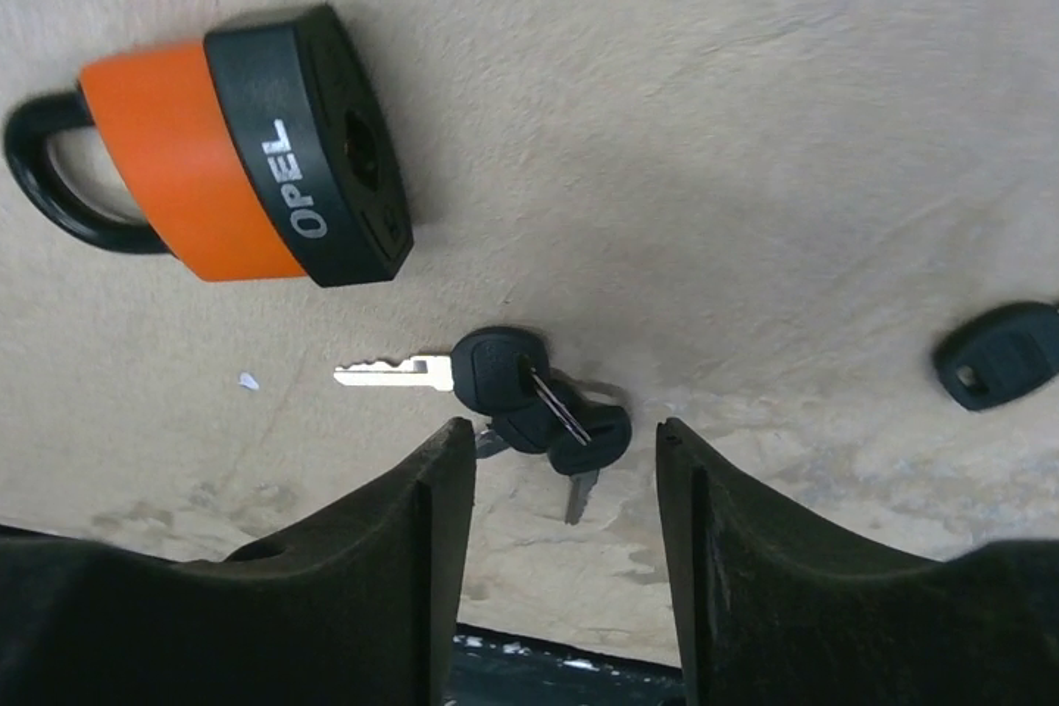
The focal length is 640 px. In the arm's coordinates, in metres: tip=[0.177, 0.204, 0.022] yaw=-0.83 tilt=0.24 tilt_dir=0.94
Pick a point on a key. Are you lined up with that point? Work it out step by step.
Key: at (1008, 352)
Spot straight below the gripper: (566, 409)
Error right in the picture ~ 0.101 m
Error up in the picture ~ 0.017 m
Picture right, in the arm's axes = (cos(yaw), sin(yaw)) = (cos(-0.83), sin(-0.83)) = (0.675, -0.738)
Picture up, in the arm's axes = (-sin(yaw), cos(yaw)) = (0.738, 0.675)
Move = error right * picture right + error up * picture up = 0.101 * (0.675, -0.738) + 0.017 * (0.738, 0.675) = (0.081, -0.063) m
New position = tip + move = (0.177, 0.204) + (0.081, -0.063) = (0.258, 0.141) m
Length of the move = sqrt(0.081**2 + (-0.063)**2) = 0.103 m
Lined up (within 0.02 m)? 0.103 >= 0.02, so no
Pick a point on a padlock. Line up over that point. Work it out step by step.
Padlock: at (233, 116)
Spot straight below the gripper: (566, 409)
Error right in the picture ~ -0.050 m
Error up in the picture ~ 0.074 m
Picture right, in the arm's axes = (cos(yaw), sin(yaw)) = (cos(-0.83), sin(-0.83)) = (0.675, -0.738)
Picture up, in the arm's axes = (-sin(yaw), cos(yaw)) = (0.738, 0.675)
Move = error right * picture right + error up * picture up = -0.050 * (0.675, -0.738) + 0.074 * (0.738, 0.675) = (0.021, 0.087) m
New position = tip + move = (0.177, 0.204) + (0.021, 0.087) = (0.198, 0.291) m
Length of the move = sqrt(0.021**2 + 0.087**2) = 0.089 m
Lined up before the move (within 0.02 m)? 0.089 >= 0.02, so no
